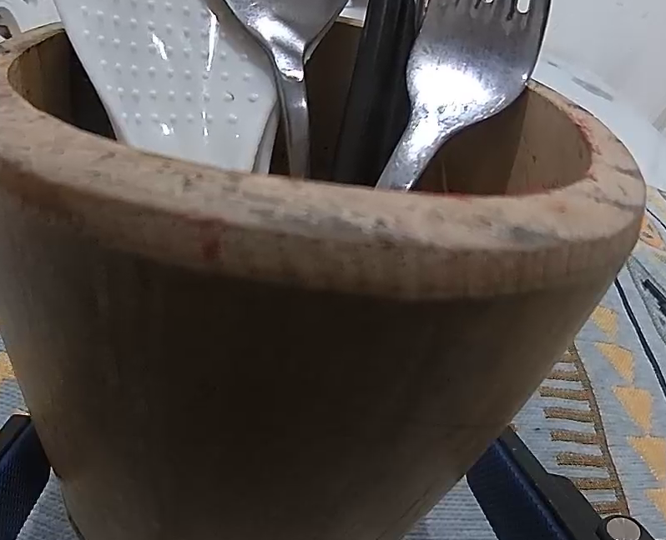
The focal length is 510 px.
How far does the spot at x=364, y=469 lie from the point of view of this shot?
2.0 in.
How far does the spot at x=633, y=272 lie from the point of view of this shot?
11.1 in.
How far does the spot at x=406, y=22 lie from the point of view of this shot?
3.2 in.
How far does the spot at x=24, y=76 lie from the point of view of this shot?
2.2 in.
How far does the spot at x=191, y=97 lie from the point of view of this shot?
3.0 in.
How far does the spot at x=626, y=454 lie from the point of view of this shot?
6.9 in.
